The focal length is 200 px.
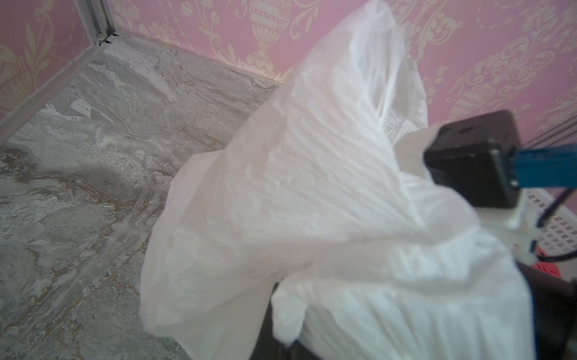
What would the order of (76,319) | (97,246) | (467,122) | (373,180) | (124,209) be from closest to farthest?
(373,180)
(467,122)
(76,319)
(97,246)
(124,209)

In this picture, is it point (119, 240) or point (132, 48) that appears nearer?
point (119, 240)

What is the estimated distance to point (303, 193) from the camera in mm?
62

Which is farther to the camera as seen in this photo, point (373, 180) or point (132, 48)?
point (132, 48)

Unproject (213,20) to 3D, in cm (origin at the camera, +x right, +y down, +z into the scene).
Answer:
(-15.0, -30.0, 41.6)

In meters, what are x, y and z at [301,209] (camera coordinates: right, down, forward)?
(0.005, 0.010, 0.063)

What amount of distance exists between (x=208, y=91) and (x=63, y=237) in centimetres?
29.0

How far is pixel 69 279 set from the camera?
193 millimetres

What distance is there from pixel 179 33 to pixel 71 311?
0.477 meters

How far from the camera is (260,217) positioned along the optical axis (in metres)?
0.068

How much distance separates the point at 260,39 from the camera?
0.440 m

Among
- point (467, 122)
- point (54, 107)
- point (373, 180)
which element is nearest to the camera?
point (373, 180)

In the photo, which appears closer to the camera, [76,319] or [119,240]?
[76,319]

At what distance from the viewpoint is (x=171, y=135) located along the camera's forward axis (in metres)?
0.312

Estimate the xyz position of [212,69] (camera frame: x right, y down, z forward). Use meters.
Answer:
(-0.156, -0.210, 0.425)

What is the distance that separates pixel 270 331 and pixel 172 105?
14.66 inches

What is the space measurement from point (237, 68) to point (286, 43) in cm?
12.1

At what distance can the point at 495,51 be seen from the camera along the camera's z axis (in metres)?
0.446

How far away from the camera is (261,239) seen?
7.1 cm

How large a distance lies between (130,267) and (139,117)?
20.9 centimetres

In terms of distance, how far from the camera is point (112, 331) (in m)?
0.185

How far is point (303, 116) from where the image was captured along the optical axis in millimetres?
62

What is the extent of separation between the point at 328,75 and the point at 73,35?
560mm
